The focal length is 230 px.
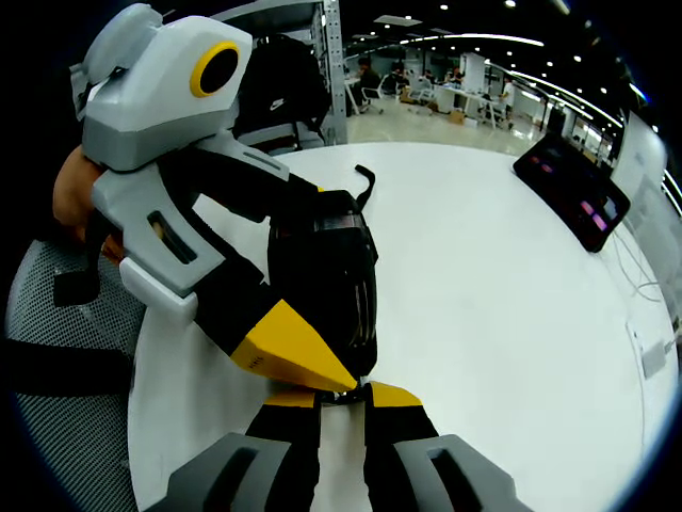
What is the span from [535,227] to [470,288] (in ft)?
0.51

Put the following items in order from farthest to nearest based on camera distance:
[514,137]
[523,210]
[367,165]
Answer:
[514,137] > [367,165] > [523,210]

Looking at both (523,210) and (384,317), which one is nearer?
(384,317)

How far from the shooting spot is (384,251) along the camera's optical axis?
0.19 m

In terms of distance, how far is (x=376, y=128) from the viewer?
2444 mm

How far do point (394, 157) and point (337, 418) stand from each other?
34.7 centimetres

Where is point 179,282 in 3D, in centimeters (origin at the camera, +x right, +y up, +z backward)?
(-5.4, -0.3, -6.0)

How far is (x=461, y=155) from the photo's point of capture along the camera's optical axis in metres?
0.32

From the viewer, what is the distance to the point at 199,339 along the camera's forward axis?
0.497 feet

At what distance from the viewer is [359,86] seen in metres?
3.02

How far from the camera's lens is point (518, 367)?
11.5 centimetres

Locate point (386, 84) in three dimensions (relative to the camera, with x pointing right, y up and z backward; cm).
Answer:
(86.5, 375.3, -331.1)

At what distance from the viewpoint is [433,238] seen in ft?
0.64

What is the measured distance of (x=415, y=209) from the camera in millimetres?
224

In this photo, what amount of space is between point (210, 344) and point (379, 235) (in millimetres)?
174

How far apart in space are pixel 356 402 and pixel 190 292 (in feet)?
0.35

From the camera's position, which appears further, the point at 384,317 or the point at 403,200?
the point at 403,200

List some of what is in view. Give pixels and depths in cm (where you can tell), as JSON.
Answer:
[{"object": "case", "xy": [320, 272], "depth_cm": 8.4}, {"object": "mesh chair", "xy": [54, 352]}]
